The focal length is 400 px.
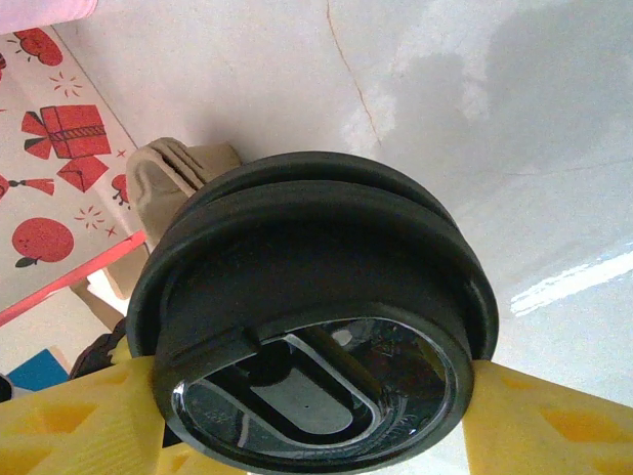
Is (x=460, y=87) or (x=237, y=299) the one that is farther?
(x=460, y=87)

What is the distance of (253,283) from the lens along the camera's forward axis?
72mm

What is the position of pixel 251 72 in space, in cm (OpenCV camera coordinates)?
(-3.6, -9.2, 22.1)

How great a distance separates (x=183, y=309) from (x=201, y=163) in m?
0.162

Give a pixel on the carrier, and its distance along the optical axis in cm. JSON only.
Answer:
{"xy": [180, 164], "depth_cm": 22.0}

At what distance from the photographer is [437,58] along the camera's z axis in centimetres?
15.6

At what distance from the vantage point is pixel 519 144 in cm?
15.4

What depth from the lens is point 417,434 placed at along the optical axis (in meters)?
0.095

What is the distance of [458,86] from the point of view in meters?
0.157

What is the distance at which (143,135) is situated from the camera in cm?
34.0

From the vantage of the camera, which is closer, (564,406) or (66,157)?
(564,406)

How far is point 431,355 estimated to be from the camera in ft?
0.261

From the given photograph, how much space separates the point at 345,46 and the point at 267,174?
116mm

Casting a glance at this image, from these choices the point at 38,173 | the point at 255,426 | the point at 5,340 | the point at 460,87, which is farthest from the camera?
the point at 5,340

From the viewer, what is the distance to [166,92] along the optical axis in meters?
0.284

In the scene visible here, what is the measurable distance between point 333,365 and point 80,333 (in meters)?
0.972

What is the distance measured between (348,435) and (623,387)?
158 millimetres

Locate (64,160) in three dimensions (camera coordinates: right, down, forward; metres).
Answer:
(-0.206, -0.063, 0.322)
